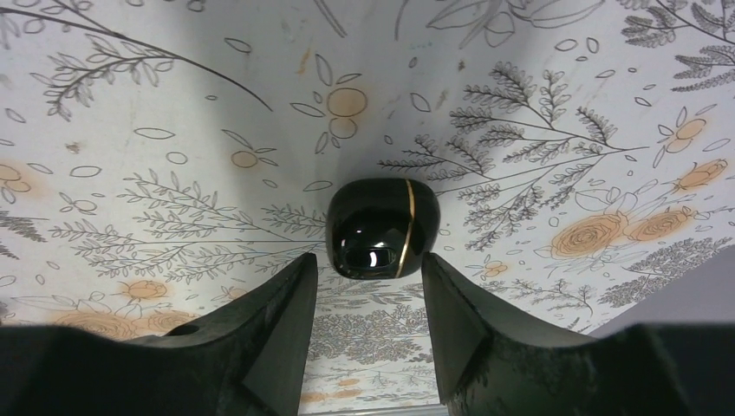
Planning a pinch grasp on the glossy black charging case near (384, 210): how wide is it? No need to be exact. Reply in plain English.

The estimated width of the glossy black charging case near (384, 210) is 43 mm.

